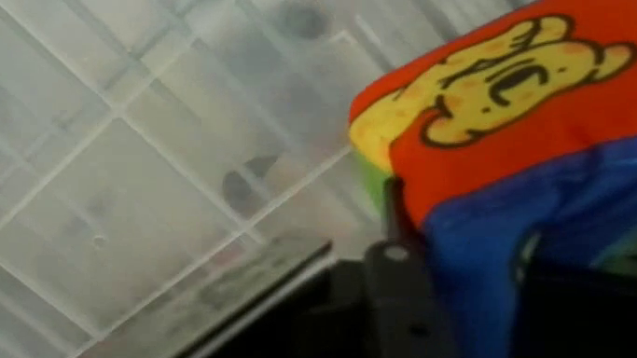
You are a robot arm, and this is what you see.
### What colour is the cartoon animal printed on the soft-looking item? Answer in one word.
Yellow

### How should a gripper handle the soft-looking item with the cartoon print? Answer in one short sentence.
Grip it gently but firmly so it doesn't get squashed or slip out.

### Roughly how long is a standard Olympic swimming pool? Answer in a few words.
About 50 metres

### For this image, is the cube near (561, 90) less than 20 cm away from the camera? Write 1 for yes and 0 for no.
1

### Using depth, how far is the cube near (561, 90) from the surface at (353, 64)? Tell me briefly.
Close to 8.6 cm.

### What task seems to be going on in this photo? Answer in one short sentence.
A gripper seems to be picking up or moving a soft, colourful toy.

